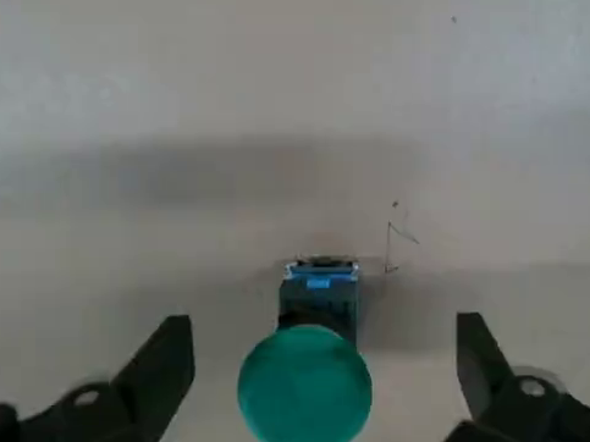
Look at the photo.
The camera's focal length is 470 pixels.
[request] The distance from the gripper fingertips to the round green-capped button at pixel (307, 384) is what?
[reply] 3.1 cm.
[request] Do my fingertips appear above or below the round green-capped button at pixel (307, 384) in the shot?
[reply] Above.
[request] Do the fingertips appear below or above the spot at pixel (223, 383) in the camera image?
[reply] Above.
